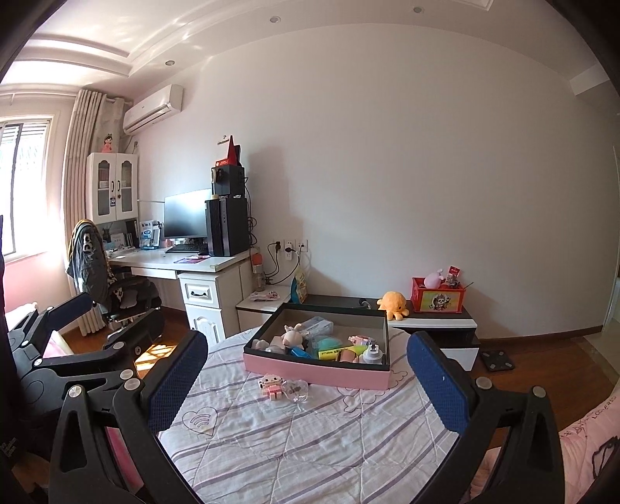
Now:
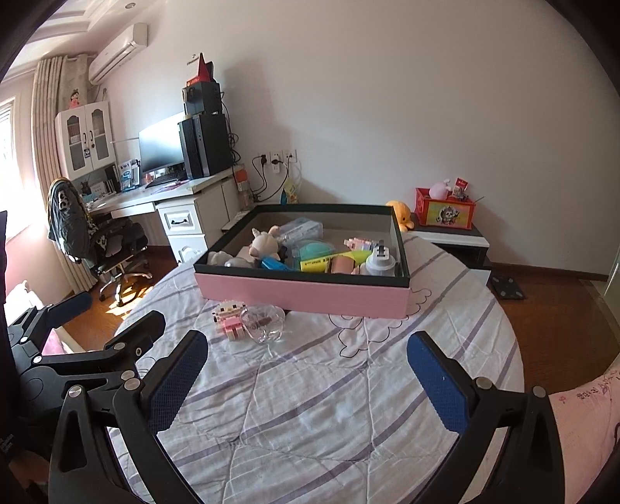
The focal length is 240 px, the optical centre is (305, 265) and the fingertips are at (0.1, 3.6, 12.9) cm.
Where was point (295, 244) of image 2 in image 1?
[314, 338]
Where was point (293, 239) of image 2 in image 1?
[312, 334]
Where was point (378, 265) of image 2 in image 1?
[371, 356]
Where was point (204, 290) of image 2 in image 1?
[249, 365]
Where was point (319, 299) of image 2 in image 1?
[331, 377]
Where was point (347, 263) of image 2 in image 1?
[350, 354]
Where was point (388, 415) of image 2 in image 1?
[373, 442]
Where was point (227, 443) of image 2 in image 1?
[275, 458]
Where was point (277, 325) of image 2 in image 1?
[304, 392]
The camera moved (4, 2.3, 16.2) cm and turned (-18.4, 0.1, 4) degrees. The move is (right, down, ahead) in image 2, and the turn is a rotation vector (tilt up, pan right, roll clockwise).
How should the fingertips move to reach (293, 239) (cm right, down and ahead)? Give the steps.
Same point in image 1: (312, 334)
Lens distortion: too large to triangulate
Depth: about 38.0 cm
Right of the camera = (x - centre x) * depth / focal length = (293 - 305) * 38.0 / 240 = -1.9 cm
Down from the camera = (y - centre y) * depth / focal length = (239 - 265) * 38.0 / 240 = -4.1 cm
From the fingertips = (right, down, depth) - fingertips = (-1.9, -4.1, 38.0) - (0.1, 3.6, 12.9) = (-2.0, -7.7, 25.1) cm
Between the fingers? no
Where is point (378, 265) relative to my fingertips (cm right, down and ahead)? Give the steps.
Same point in image 1: (371, 356)
Lens distortion: small
Corrected for the turn = (371, 356) rotated by (18.4, -0.1, -4) degrees = (370, 271)
Parallax in x = 370 - 378 = -8 px, too small to triangulate
Depth: about 27.9 cm
Right of the camera: about 8.8 cm
Down from the camera: about 0.0 cm
From the fingertips = (right, down, depth) - fingertips = (8.8, 0.0, 27.9) - (0.1, 3.6, 12.9) = (8.7, -3.6, 15.0) cm
Between the fingers? no
